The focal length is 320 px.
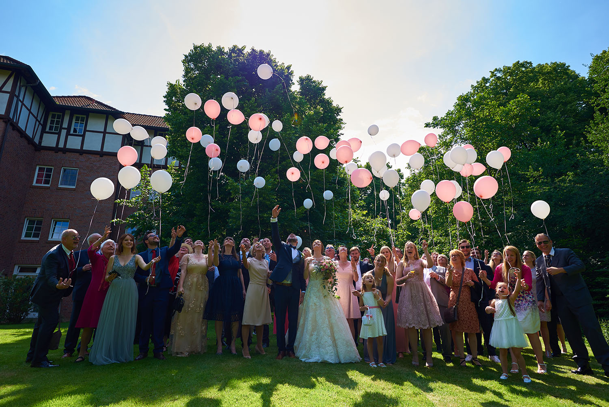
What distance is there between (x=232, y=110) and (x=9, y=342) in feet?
26.2

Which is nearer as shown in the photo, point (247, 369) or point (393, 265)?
point (247, 369)

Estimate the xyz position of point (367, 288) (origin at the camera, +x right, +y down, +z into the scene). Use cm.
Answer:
(112, 151, 580)

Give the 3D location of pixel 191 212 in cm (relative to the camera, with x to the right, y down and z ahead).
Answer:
(-502, 38, 1447)

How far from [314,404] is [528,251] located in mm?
4784

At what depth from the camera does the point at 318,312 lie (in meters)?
5.98

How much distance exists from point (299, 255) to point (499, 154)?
227 inches

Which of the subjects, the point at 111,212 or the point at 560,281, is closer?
the point at 560,281

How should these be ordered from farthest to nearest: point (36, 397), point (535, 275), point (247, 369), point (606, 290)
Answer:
point (606, 290) → point (535, 275) → point (247, 369) → point (36, 397)

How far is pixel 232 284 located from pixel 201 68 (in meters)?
12.2

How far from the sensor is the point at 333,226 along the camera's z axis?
14.9 m

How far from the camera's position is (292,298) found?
6.19m

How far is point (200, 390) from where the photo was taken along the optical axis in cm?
409

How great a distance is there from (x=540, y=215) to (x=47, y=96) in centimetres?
2390

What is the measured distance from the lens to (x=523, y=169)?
56.0ft

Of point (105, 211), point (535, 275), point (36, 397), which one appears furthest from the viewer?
point (105, 211)

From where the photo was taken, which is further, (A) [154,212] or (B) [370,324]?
(A) [154,212]

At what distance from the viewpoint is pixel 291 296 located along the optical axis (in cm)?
617

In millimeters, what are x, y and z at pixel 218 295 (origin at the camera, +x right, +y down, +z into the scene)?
(-1649, 1762, 6230)

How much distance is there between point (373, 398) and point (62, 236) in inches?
210

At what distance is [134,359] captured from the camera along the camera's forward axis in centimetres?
555

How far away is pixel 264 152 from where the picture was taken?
14.2 meters

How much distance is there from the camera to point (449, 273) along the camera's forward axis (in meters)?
5.72
